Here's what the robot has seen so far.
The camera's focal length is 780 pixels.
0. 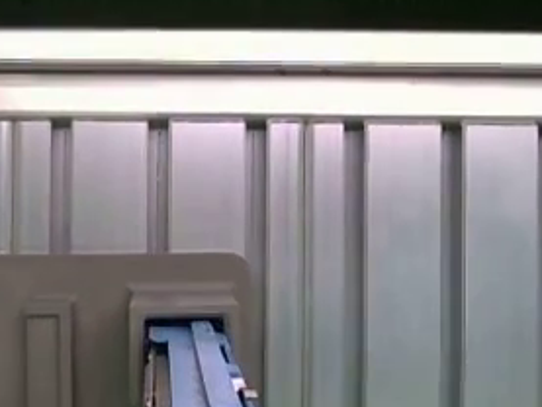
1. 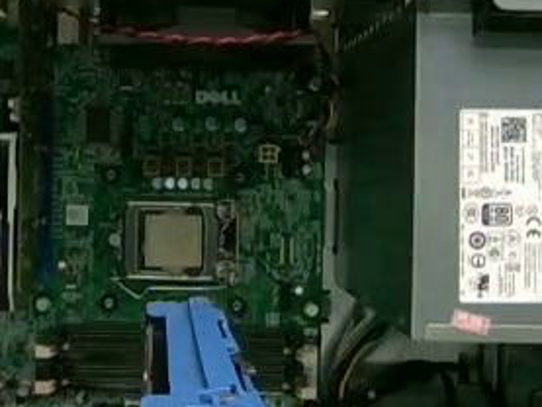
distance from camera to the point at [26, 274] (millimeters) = 382
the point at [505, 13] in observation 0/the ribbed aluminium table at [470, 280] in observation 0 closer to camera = ribbed aluminium table at [470, 280] in observation 0
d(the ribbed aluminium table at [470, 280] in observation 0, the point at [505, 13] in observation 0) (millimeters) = 953
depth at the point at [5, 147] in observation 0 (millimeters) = 304
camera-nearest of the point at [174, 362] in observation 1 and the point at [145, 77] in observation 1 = point at [174, 362] in observation 1
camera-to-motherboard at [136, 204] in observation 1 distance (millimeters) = 440
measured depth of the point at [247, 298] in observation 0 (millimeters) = 312
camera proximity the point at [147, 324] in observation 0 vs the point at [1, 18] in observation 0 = point at [147, 324] in observation 0
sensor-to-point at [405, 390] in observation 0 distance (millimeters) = 328
